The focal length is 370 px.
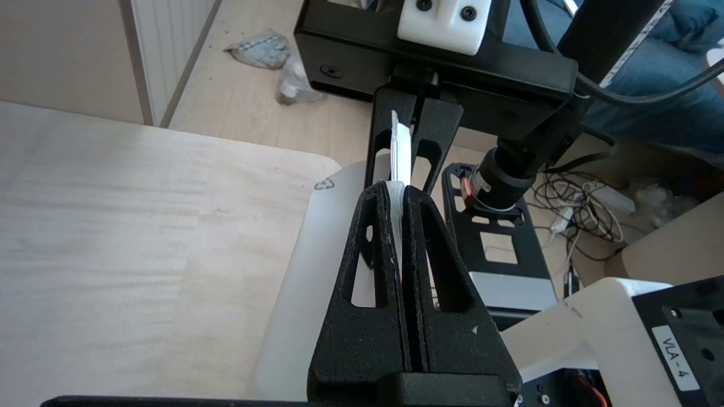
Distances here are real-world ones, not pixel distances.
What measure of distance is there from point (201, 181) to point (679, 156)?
188.6 cm

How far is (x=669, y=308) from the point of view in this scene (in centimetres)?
25.2

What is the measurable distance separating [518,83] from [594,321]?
22.4 cm

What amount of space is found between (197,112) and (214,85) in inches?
6.24

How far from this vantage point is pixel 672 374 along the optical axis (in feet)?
0.773

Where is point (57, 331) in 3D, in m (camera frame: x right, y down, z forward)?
(-0.186, 0.076, 0.221)

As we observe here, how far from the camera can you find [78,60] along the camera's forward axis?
27.4cm

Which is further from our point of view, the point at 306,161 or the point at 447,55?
the point at 306,161

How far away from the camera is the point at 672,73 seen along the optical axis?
1253 millimetres

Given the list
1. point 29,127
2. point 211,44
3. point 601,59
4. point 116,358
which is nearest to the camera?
point 116,358

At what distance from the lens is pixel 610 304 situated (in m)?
0.280

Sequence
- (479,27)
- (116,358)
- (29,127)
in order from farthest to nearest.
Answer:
(29,127) → (116,358) → (479,27)

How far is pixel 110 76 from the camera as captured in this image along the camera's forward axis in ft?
0.938

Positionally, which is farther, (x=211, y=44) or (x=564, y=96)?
(x=211, y=44)

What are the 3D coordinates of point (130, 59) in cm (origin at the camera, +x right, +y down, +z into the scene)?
(-17.7, -11.1, 27.6)

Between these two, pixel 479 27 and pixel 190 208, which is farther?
pixel 190 208

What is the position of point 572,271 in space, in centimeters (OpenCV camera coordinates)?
(73.8, 23.0, 129.1)

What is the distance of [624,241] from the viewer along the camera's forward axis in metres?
1.458

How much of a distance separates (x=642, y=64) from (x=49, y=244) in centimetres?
159.1

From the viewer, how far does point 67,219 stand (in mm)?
260

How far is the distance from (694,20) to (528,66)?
1711 millimetres

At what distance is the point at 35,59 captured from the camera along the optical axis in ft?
0.893

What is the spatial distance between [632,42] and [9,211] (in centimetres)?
54.0
